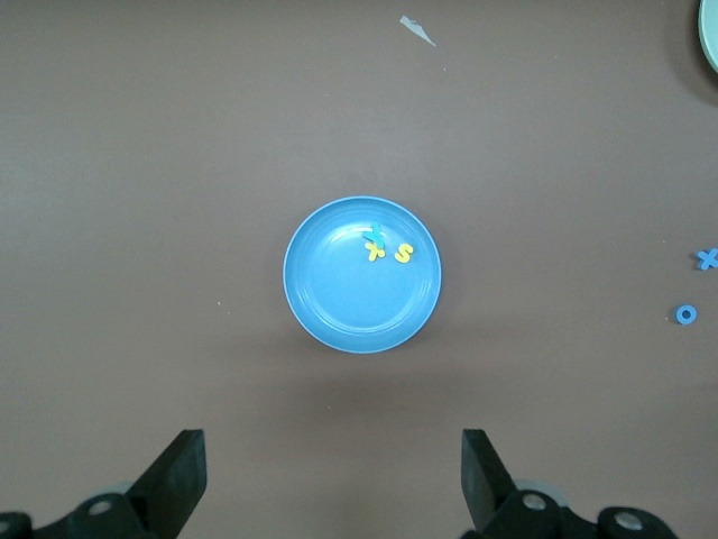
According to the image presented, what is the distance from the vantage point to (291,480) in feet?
1.97

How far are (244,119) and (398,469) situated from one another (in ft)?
1.67

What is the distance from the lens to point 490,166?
0.55 m

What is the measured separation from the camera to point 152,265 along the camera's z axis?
22.73 inches

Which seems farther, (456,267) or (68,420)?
(68,420)

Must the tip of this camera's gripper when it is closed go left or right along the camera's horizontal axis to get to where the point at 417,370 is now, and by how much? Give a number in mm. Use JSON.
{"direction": "right", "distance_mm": 84}

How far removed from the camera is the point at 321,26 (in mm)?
539

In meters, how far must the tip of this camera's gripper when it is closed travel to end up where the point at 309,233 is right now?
0.40

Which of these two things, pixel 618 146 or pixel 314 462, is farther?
pixel 314 462

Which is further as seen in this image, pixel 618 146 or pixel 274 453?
pixel 274 453

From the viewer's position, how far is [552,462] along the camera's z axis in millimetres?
583

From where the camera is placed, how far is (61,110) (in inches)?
22.12

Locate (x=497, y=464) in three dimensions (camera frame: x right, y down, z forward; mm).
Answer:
(39, 54, 124)

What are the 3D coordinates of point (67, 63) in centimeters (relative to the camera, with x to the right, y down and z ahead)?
(-37.9, -27.2, 55.5)

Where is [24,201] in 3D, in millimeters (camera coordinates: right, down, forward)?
(-452, -97, 575)

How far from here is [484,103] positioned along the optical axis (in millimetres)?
541

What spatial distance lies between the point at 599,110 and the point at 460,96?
17.4 cm

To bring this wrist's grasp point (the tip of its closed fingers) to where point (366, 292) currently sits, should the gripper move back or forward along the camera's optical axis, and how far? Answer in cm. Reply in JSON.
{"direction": "forward", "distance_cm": 39.7}

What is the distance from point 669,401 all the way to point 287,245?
1.781ft

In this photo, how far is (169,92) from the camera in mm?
554

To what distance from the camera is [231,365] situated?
23.08 inches

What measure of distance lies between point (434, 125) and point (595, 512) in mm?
562

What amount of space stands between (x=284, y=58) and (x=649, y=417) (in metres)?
0.67

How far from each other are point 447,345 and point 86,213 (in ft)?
1.67

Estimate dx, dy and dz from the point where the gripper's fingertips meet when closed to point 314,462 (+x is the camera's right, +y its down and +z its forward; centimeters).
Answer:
(-5.5, 19.5, 43.1)
